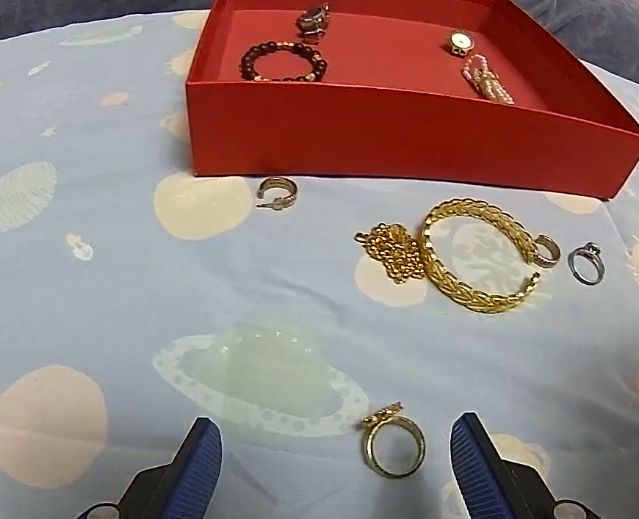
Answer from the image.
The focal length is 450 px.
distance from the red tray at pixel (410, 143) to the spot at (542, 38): 19.9 centimeters
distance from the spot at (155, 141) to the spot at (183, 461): 18.0 centimeters
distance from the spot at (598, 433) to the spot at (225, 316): 14.9 centimeters
